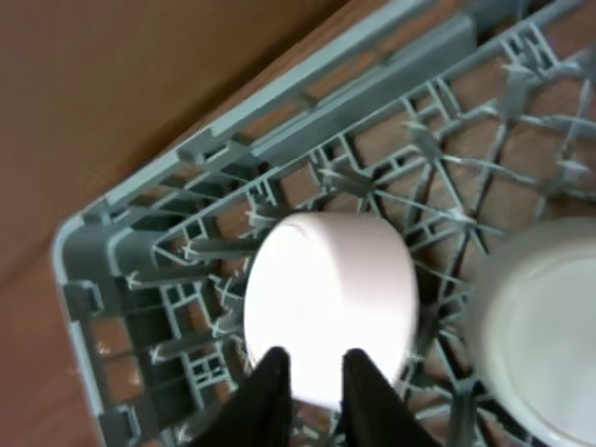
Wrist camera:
Which has the larger depth value, the spot seen at x=330, y=292 or the point at x=124, y=370? Answer in a sentence.
=> As for the spot seen at x=330, y=292 and the point at x=124, y=370, the farther away is the point at x=124, y=370.
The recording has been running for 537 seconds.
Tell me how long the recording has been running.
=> The recording has been running for 537 seconds.
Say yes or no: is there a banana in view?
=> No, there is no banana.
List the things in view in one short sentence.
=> A grey-green rack with two white rounded dishes, a brown surface and two dark gripper tips are in view.
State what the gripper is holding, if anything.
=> Nothing appears to be held.
How far into the scene is the point at x=538, y=188, counting from the camera? Answer in a sentence.
=> From where the picture was taken, the point at x=538, y=188 is about 25.2 centimetres away.
